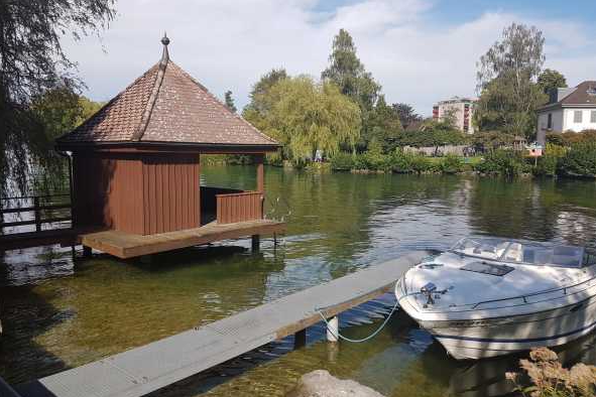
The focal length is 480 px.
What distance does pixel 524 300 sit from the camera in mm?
8246

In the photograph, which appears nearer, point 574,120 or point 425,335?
point 425,335

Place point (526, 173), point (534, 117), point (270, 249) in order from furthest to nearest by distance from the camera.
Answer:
point (534, 117), point (526, 173), point (270, 249)

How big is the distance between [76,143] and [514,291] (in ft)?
39.2

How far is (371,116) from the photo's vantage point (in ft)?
241

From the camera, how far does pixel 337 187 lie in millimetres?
38990

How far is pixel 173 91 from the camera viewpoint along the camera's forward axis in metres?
14.2

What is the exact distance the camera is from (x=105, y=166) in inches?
538

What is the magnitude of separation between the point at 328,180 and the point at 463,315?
124 ft

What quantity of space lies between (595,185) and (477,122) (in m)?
24.6

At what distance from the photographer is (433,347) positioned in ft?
30.1

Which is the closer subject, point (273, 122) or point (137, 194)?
point (137, 194)

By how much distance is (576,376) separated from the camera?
4.62m

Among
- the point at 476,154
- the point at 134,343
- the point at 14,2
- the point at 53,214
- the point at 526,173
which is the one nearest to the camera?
the point at 134,343

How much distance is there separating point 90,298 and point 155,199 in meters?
3.00

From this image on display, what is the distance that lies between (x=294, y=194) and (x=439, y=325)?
2520 centimetres

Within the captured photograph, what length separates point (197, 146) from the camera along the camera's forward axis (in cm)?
1331

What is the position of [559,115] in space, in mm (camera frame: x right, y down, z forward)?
(30882, -9844, 56966)

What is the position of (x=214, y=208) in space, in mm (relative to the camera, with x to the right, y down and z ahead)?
(-3033, 345, 17494)

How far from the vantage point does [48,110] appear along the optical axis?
47.1 ft

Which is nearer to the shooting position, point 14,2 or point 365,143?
point 14,2

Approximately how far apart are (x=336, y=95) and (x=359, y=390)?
5103 centimetres

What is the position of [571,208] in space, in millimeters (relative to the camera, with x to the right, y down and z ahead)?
(16041, 560, 28279)
